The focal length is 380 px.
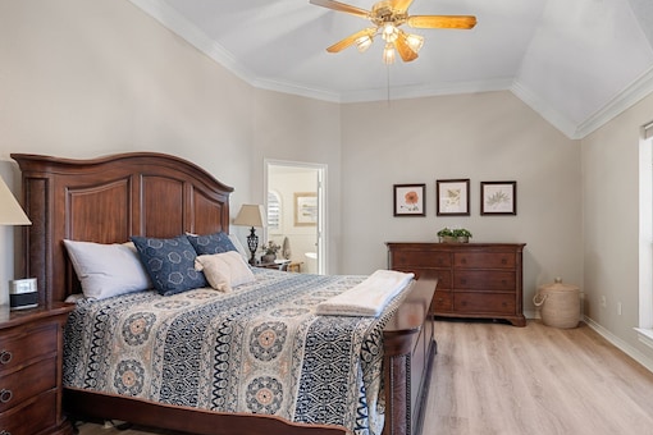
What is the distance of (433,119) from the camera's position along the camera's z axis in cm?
504

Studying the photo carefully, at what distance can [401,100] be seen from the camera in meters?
5.18

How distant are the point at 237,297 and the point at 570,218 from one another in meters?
4.18

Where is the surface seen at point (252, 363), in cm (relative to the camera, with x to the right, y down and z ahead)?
(-34, 69, 182)

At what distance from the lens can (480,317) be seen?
444cm

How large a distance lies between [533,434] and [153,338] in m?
2.12

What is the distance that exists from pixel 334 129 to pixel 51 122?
3.42 m

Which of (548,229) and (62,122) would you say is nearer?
(62,122)

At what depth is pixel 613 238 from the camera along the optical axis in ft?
11.8

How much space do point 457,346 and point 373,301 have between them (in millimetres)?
2061

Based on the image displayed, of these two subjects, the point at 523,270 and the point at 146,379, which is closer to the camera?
the point at 146,379

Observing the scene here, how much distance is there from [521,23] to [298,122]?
9.28ft

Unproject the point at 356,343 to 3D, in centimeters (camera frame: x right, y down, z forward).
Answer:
(14, 55, 164)

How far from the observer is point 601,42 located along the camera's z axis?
2954 millimetres

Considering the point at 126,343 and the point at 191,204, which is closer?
the point at 126,343

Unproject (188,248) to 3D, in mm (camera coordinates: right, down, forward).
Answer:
(-994, 231, 2880)

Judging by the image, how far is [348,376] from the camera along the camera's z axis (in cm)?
163

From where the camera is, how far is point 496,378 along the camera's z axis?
2802mm

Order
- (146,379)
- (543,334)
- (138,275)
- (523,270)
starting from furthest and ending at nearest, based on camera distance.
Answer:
1. (523,270)
2. (543,334)
3. (138,275)
4. (146,379)

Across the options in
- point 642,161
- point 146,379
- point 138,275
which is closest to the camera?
point 146,379

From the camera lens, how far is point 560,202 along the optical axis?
14.9 ft

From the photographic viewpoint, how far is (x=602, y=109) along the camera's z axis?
367cm

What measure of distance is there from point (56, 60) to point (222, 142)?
1.74m
